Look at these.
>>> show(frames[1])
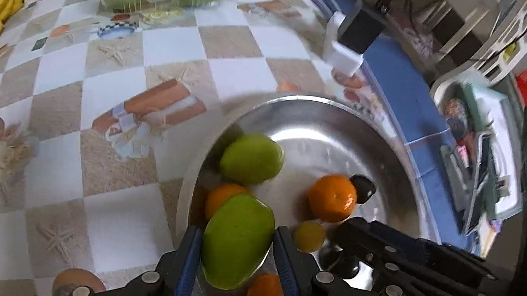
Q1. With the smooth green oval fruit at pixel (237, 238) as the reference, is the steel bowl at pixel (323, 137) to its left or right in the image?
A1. Right.

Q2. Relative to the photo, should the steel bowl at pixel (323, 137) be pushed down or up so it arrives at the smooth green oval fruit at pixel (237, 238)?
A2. Down.

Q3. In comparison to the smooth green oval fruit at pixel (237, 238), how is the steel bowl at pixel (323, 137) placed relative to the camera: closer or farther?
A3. Farther.

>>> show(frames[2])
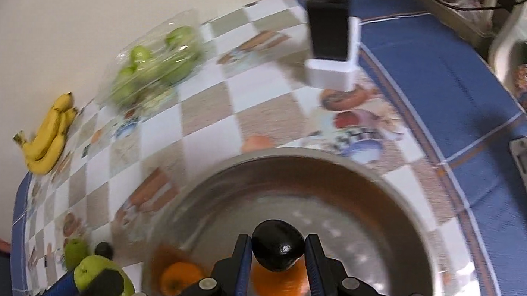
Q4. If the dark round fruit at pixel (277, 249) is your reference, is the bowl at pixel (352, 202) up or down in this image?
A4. Up.

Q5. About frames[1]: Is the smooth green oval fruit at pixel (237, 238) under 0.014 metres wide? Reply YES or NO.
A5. NO.

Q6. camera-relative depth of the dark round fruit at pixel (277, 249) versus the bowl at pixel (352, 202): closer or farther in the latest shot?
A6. Closer.

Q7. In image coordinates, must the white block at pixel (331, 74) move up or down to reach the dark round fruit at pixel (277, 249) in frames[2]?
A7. Down.

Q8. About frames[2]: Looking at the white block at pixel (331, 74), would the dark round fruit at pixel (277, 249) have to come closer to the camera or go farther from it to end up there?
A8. Farther.

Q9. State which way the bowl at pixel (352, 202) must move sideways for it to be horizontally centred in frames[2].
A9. Left.

